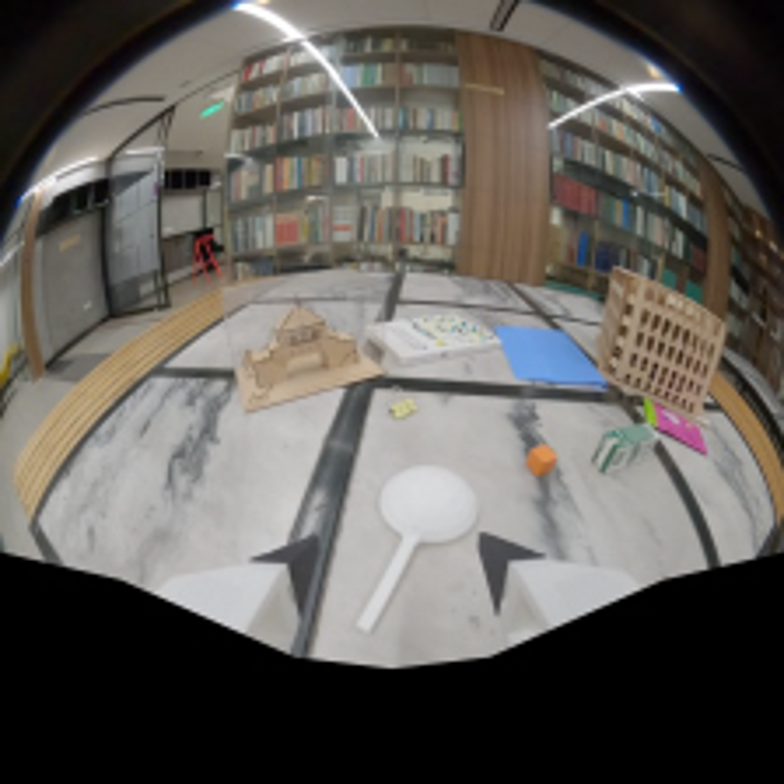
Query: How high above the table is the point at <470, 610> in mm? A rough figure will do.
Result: Approximately 0 millimetres
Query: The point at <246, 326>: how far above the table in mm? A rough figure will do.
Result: Approximately 120 millimetres
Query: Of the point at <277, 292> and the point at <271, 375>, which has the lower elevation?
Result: The point at <271, 375>
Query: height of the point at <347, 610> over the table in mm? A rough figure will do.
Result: Approximately 0 millimetres
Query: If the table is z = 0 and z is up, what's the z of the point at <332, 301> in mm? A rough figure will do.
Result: Approximately 133 millimetres
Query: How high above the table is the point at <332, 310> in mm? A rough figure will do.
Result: Approximately 113 millimetres
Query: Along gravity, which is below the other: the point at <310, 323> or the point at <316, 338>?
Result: The point at <316, 338>
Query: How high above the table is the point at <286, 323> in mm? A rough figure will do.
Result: Approximately 117 millimetres
